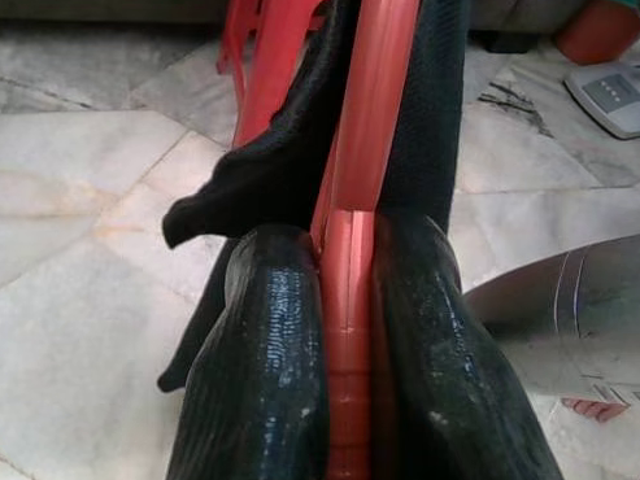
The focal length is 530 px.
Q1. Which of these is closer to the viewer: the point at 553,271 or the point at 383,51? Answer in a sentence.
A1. Looking at the point at 553,271 and the point at 383,51, what sits nearer the lens is the point at 383,51.

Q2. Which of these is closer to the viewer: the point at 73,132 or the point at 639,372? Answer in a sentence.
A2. Looking at the point at 73,132 and the point at 639,372, what sits nearer the lens is the point at 639,372.

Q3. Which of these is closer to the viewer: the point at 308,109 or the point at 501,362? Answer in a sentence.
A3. Looking at the point at 308,109 and the point at 501,362, what sits nearer the lens is the point at 501,362.

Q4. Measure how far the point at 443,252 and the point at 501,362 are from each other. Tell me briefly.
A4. Straight-line distance, the point at 443,252 to the point at 501,362: 1.9cm.

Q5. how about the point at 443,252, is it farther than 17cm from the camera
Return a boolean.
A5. false

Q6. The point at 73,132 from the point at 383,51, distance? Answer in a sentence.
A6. distance from the point at 73,132 to the point at 383,51 is roughly 100.5cm

